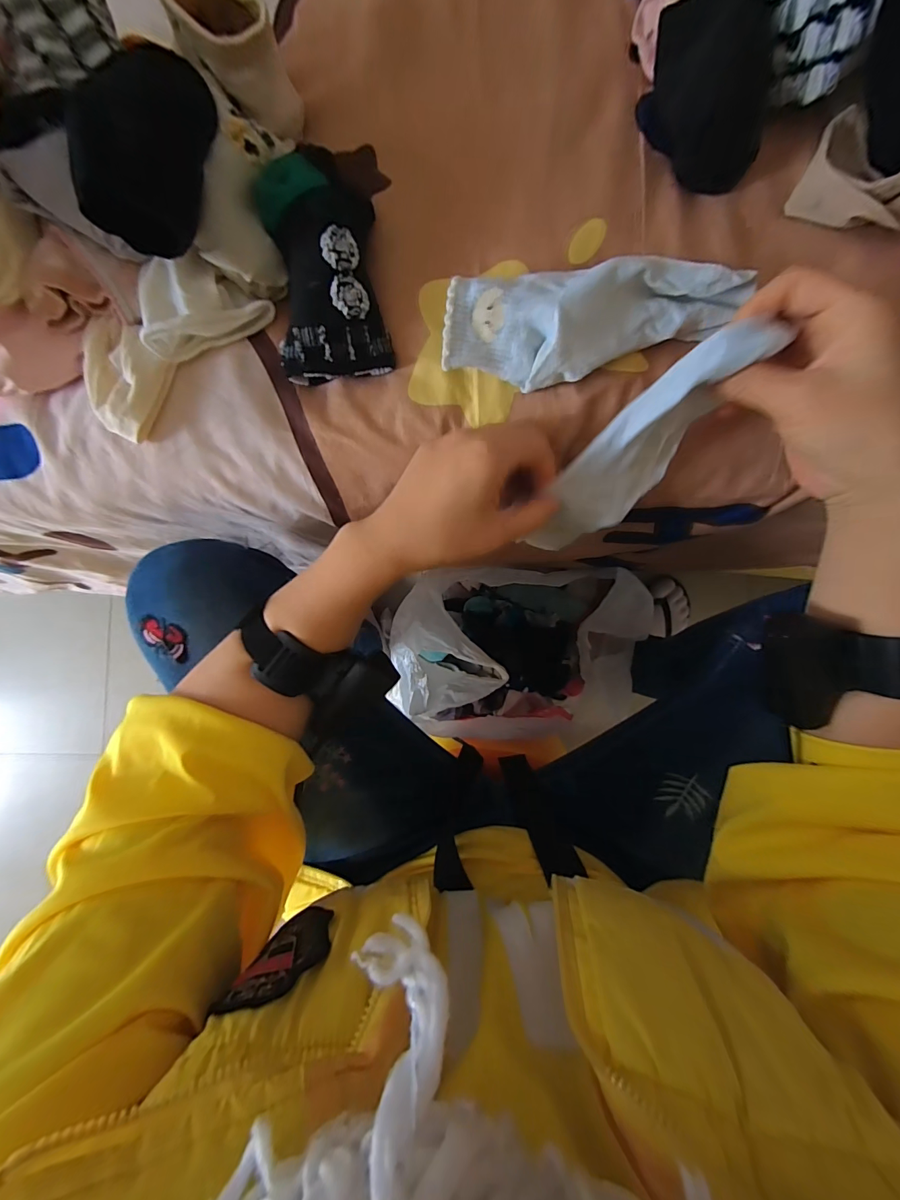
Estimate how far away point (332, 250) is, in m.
0.247
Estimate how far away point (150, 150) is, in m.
0.208
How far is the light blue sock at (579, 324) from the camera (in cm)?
26.6
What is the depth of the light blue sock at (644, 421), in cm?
27.4
